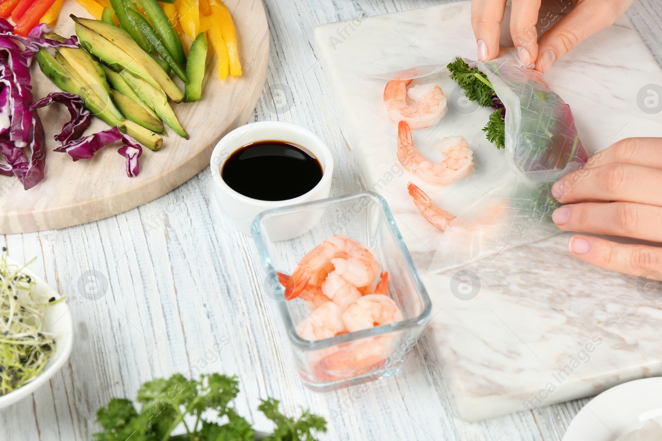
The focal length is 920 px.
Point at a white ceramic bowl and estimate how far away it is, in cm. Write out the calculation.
Location: (253, 206)
Edges: (215, 197), (327, 146)
Apparent span = sqrt((327 - 215)**2 + (197 - 146)**2) = 123 px
Actual span ~ 7.5 cm
Distance = focal length * actual span / apparent span = 920 * 7.5 / 123 = 56.1 cm
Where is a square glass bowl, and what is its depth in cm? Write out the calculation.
Location: (392, 261)
Edges: (313, 201), (376, 378)
Apparent span = sqrt((376 - 313)**2 + (378 - 201)**2) = 188 px
Actual span ~ 10.5 cm
Distance = focal length * actual span / apparent span = 920 * 10.5 / 188 = 51.4 cm
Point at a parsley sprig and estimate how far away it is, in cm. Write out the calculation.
Location: (481, 98)
Edges: (458, 58), (504, 146)
Apparent span = sqrt((504 - 458)**2 + (146 - 58)**2) = 99 px
Actual span ~ 6.9 cm
Distance = focal length * actual span / apparent span = 920 * 6.9 / 99 = 64.1 cm
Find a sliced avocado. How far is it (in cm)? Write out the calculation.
Location: (134, 52)
Edges: (70, 15), (183, 95)
Apparent span = sqrt((183 - 70)**2 + (95 - 15)**2) = 138 px
Actual span ~ 9.3 cm
Distance = focal length * actual span / apparent span = 920 * 9.3 / 138 = 62.0 cm
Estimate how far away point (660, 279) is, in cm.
55.8
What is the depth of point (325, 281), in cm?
50.9
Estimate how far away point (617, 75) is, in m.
0.676
